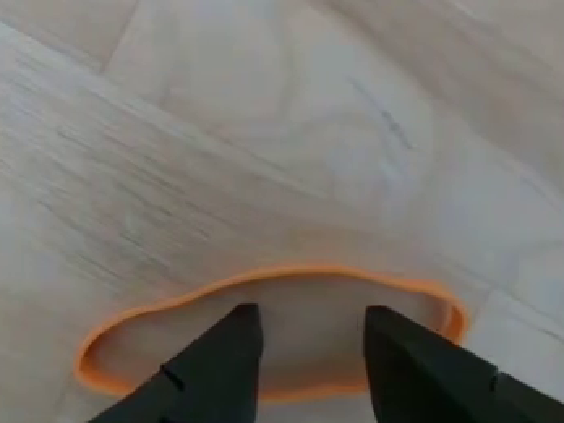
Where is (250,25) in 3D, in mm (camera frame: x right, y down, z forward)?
(-5, -30, 85)

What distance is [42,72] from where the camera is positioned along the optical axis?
0.082 m

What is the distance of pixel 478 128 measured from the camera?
0.092 meters

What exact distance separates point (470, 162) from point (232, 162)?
41mm

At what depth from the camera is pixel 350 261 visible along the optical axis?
9.1 cm

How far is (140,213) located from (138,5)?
33 millimetres

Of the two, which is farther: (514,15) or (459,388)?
(514,15)

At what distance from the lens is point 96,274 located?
0.085 meters

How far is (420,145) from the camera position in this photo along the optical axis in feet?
0.298

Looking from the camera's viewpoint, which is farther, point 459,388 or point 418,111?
point 418,111

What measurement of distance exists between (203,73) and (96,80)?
0.017 m

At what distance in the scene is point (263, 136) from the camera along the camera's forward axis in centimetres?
8.7

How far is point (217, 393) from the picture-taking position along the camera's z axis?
0.220 feet

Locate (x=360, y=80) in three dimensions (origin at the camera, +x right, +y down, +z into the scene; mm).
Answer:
(13, -22, 88)

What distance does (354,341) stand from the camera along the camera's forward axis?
0.094m

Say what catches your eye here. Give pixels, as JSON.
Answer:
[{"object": "orange rubber band", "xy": [271, 292]}]

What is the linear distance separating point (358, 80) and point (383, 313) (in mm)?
41
